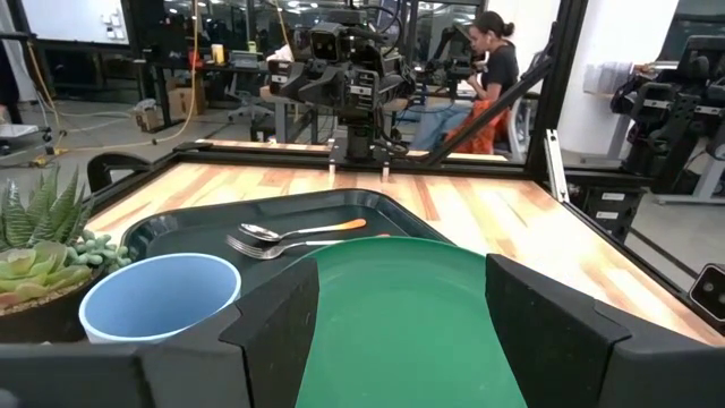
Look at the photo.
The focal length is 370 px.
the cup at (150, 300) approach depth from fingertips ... 98 millimetres
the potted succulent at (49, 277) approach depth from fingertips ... 136 millimetres
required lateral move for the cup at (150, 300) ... left
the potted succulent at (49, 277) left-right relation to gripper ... left
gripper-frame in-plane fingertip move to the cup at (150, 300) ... left 146 millimetres; down 78 millimetres
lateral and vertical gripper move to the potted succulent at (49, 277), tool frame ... left 243 millimetres; down 84 millimetres
